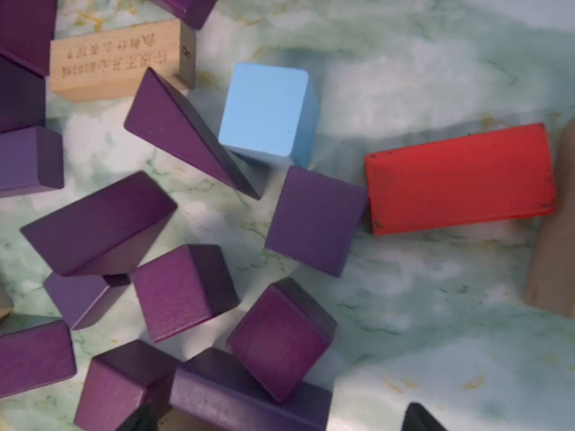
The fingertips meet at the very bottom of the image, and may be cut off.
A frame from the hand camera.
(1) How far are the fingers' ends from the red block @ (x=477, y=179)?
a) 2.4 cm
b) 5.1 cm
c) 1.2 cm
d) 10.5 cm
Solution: d
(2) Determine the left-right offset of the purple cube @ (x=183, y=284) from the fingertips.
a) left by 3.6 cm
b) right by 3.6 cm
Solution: a
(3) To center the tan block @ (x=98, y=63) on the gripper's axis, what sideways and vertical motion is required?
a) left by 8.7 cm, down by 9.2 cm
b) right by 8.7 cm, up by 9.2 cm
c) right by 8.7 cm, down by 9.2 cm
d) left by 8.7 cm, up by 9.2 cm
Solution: d
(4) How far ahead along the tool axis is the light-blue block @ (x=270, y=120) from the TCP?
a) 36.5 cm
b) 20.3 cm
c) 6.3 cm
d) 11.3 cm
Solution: c
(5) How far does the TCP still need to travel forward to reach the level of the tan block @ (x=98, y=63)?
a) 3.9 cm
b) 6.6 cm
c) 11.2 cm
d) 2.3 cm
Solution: c
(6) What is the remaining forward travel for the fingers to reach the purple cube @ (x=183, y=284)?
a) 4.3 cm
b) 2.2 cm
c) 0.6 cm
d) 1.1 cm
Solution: a
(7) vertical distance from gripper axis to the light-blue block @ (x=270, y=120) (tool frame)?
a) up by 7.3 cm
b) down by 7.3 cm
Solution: a
